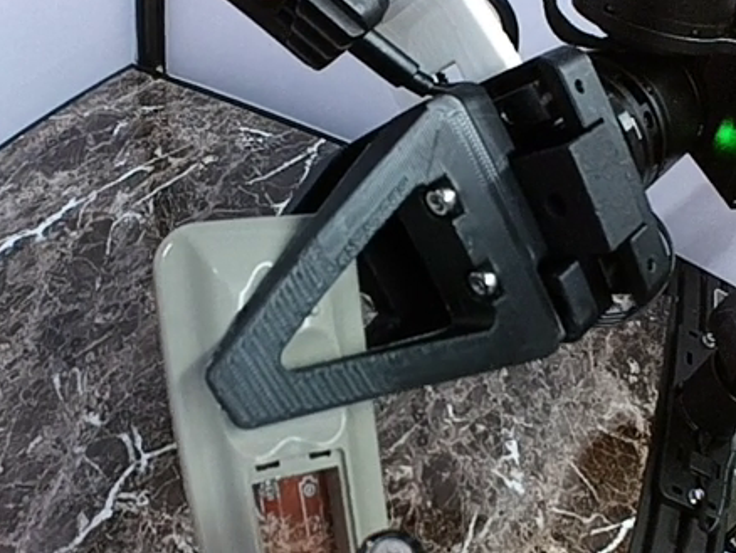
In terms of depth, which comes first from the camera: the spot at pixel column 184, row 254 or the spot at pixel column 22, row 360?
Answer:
The spot at pixel column 184, row 254, I think.
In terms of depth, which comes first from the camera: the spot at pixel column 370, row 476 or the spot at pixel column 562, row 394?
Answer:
The spot at pixel column 370, row 476, I think.
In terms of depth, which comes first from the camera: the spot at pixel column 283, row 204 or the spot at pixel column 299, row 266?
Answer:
The spot at pixel column 299, row 266, I think.
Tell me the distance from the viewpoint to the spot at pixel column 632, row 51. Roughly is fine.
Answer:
173mm from the camera.
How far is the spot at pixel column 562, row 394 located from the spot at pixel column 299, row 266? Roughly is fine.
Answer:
376mm or so.
